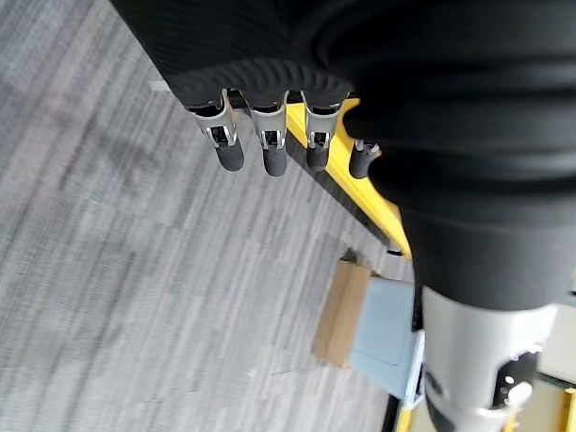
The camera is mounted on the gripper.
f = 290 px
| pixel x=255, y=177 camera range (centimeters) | 79.5 |
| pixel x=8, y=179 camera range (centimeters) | 44.0 |
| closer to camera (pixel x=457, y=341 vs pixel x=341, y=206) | pixel x=457, y=341 |
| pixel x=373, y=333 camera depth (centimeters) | 107.0 |
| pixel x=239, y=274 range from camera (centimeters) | 80.1 |
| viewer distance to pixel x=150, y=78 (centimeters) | 56.9 |
